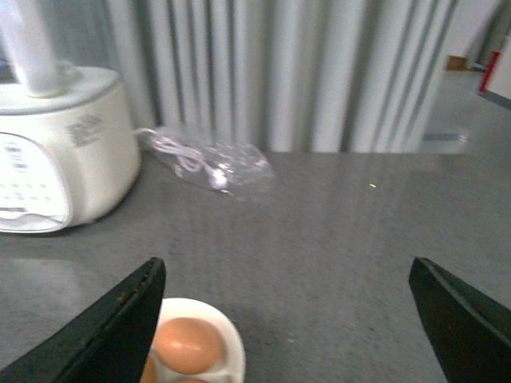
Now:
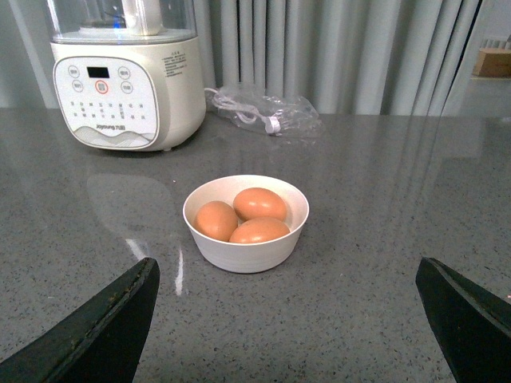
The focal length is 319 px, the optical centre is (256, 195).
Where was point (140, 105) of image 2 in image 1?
[43, 185]
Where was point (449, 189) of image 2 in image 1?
hidden
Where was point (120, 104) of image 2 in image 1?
[15, 185]
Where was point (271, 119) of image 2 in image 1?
[217, 174]
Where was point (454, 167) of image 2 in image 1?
[416, 236]
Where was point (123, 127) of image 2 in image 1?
[23, 209]
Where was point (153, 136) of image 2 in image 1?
[64, 217]
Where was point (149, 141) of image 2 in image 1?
[60, 223]
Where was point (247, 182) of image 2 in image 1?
[171, 309]
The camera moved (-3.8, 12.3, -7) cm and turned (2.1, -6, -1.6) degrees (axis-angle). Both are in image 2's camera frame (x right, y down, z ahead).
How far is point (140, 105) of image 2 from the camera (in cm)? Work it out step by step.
Same point in image 1: (43, 185)
Lens distortion: small
Without the rotation = (43, 185) rotated by (-2.1, 6, 1.6) degrees = (89, 192)
Parallax in y = 192 - 105 = 87 px
Pixels from centre = 192 - 195 = -3 px
Depth = (focal length · move down - pixels from centre · move ahead) / parallax = (319 · 12.3 - (-3) · (-7)) / 87 = (3923.7 - 21) / 87 = 3902.7 / 87 = 44.9 cm
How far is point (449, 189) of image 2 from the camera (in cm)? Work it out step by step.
Same point in image 1: hidden, so can't triangulate
Depth ≈ 42.3 cm
